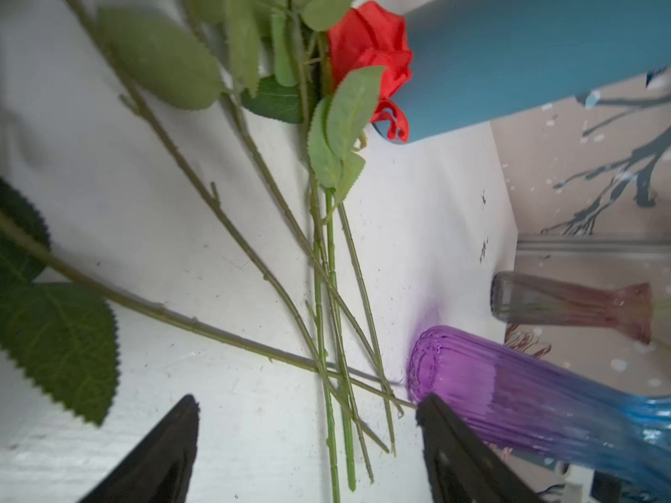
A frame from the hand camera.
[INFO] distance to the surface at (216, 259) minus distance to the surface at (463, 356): -6.5 inches
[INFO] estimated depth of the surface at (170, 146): 5.1 inches
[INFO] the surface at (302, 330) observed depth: 7.9 inches
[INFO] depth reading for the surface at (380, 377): 11.2 inches
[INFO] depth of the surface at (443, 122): 9.5 inches
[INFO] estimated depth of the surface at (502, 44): 7.4 inches
